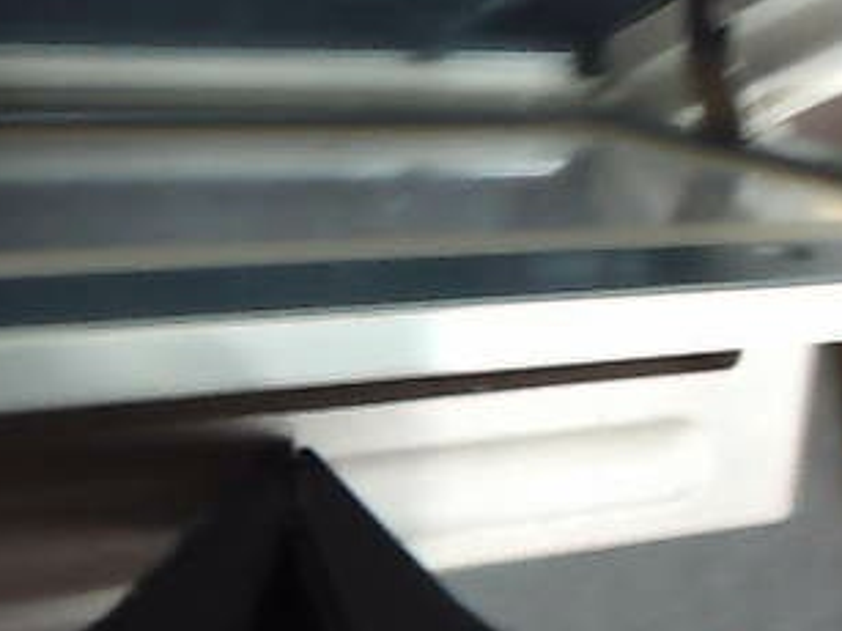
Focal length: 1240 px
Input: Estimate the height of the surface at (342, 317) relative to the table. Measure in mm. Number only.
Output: 179
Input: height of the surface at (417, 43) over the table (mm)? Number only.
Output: 44
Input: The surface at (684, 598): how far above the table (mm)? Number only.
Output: 0
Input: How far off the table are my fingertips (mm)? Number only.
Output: 178
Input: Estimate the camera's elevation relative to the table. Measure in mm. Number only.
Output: 297
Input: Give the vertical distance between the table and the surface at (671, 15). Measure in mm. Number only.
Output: 73
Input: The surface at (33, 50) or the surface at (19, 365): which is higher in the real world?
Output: surface at (19, 365)
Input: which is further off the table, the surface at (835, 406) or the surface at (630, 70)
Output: surface at (630, 70)
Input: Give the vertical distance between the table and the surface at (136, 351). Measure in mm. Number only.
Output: 176
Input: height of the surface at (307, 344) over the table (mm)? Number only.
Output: 178
